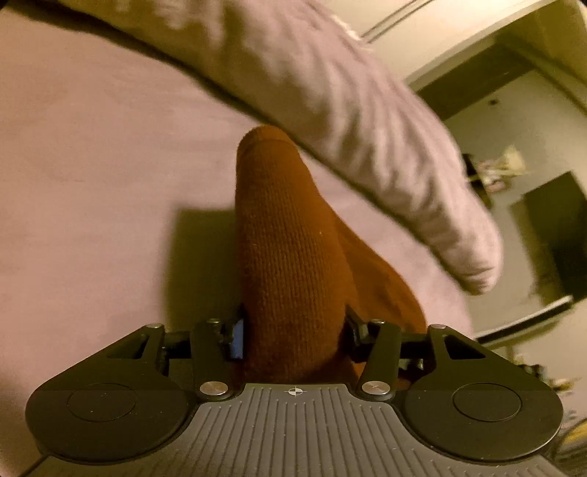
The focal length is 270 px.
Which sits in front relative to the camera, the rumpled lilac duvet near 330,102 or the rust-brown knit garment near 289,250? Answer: the rust-brown knit garment
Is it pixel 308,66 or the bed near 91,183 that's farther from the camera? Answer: pixel 308,66
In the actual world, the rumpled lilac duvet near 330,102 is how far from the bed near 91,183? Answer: 29.9 cm
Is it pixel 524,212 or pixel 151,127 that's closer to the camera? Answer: pixel 151,127
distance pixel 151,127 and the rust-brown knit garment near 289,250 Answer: 20.6 cm
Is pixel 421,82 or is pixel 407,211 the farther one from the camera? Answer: pixel 421,82
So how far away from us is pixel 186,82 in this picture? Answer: 28.2 cm
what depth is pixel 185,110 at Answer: 26.3 cm
